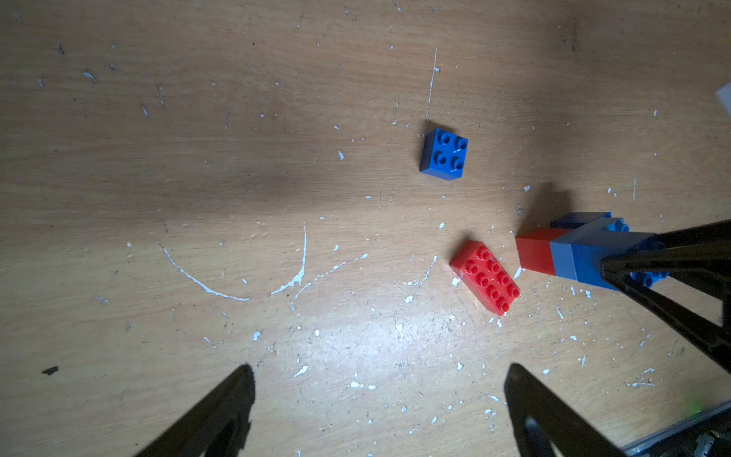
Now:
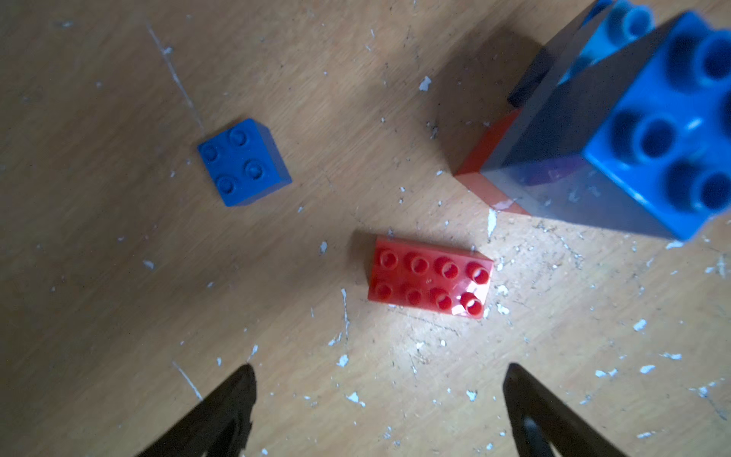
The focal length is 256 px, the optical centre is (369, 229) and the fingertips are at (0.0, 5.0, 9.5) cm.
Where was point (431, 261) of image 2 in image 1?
[499, 270]
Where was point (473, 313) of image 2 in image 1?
[500, 310]
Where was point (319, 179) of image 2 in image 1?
[461, 190]
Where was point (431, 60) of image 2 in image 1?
[534, 181]
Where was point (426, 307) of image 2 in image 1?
[485, 291]
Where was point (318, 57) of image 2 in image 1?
[495, 137]
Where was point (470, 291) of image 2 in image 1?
[505, 298]
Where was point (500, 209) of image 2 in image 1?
[529, 268]
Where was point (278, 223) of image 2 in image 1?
[428, 194]
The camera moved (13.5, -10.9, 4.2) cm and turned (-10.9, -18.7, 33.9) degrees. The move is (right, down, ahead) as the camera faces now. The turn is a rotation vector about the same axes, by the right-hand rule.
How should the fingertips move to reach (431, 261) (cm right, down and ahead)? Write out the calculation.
In image 1: (499, 270)
Lens distortion: small
With the camera's turn undone = (499, 270) rotated by (10.9, 18.7, -33.9) degrees = (615, 96)
Parallax in x = 615 - 431 = 184 px
Pixels from centre = 615 - 369 = 246 px
Depth = (focal length × move right - pixels from centre × move ahead) / parallax = (256 × 13.5 - 246 × 4.2) / 184 = (3456 - 1033.2) / 184 = 2422.8 / 184 = 13.2 cm
Right of the camera = (x - centre x) × depth / focal length = (431 - 369) × 13.2 / 256 = 3.2 cm
Down from the camera = (y - centre y) × depth / focal length = (261 - 229) × 13.2 / 256 = 1.6 cm
From the fingertips = (right, down, depth) - fingertips = (3.2, 1.6, 13.2) - (0.0, 5.0, 9.5) = (3.2, -3.4, 3.7) cm
Between the fingers? no
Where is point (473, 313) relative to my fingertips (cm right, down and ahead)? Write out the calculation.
In image 1: (500, 310)
Lens distortion: small
With the camera's turn undone = (500, 310) rotated by (10.9, 18.7, -33.9) degrees = (642, 139)
Parallax in y = 139 - 313 = -174 px
Pixels from centre = 139 - 229 = -90 px
Depth = (focal length × move down - pixels from centre × move ahead) / parallax = (256 × (-10.9) - (-90) × 4.2) / (-174) = (-2790.4 - (-378)) / (-174) = -2412.4 / (-174) = 13.9 cm
Right of the camera ≈ 5.6 cm
Down from the camera ≈ 4.3 cm
From the fingertips = (right, down, depth) - fingertips = (5.6, 4.3, 13.9) - (0.0, 5.0, 9.5) = (5.6, -0.7, 4.4) cm
Between the fingers? no
